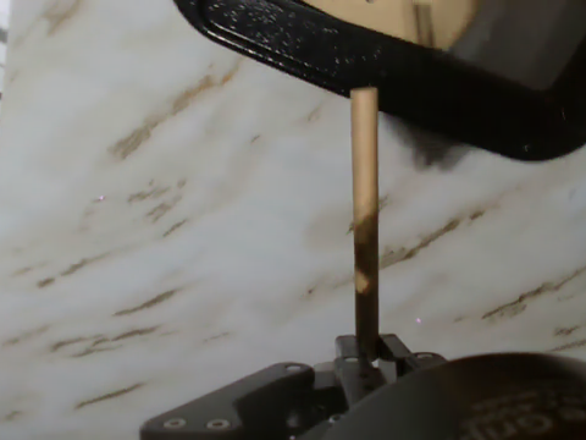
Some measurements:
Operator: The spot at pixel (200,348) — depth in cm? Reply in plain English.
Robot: The spot at pixel (200,348) sits 50.7 centimeters from the camera.
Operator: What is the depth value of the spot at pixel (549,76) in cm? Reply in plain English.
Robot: The camera is separated from the spot at pixel (549,76) by 35.9 centimeters.
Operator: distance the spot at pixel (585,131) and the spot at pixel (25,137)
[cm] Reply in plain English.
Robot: From the spot at pixel (585,131) to the spot at pixel (25,137) it is 39.5 centimeters.
